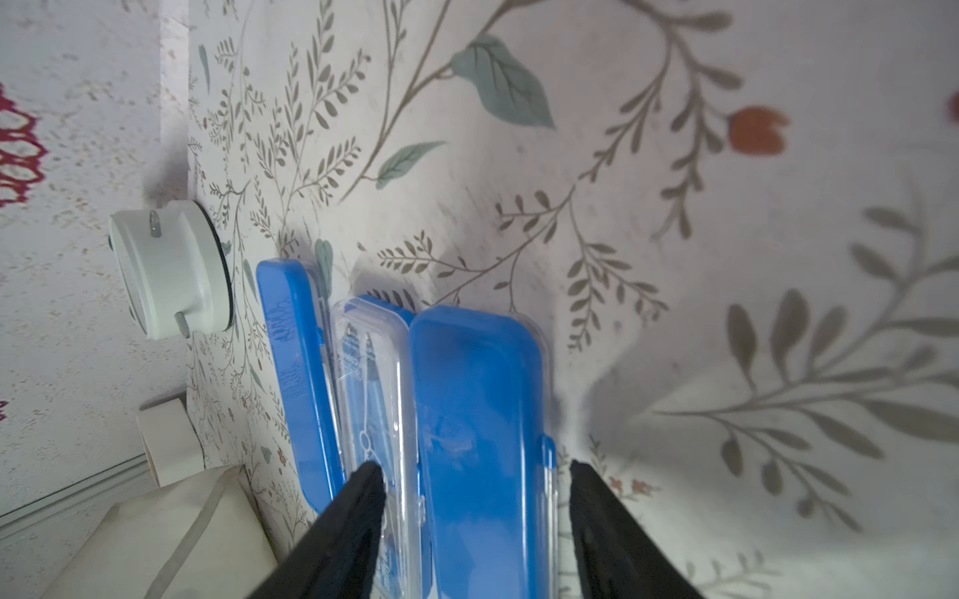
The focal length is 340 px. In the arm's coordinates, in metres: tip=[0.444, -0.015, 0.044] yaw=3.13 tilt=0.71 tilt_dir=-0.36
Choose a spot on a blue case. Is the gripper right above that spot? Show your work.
Blue case: at (478, 383)
Spot straight below the gripper: (502, 461)
Offset right in the image ~ -0.008 m
Offset up in the image ~ 0.022 m
Image right, in the arm's axes = (cos(yaw), sin(yaw)) = (cos(3.13), sin(3.13)) = (-1.000, 0.012)
Image up, in the arm's axes = (-sin(yaw), cos(yaw)) = (-0.012, -1.000)
Move = offset right * image right + offset up * image up = -0.008 * (-1.000, 0.012) + 0.022 * (-0.012, -1.000) = (0.008, -0.022) m
Target = tip + move = (0.444, -0.015) + (0.008, -0.022) = (0.452, -0.037) m
Distance to move = sqrt(0.008**2 + (-0.022)**2) = 0.023 m
Lined up (within 0.02 m)? 0.023 >= 0.02, so no
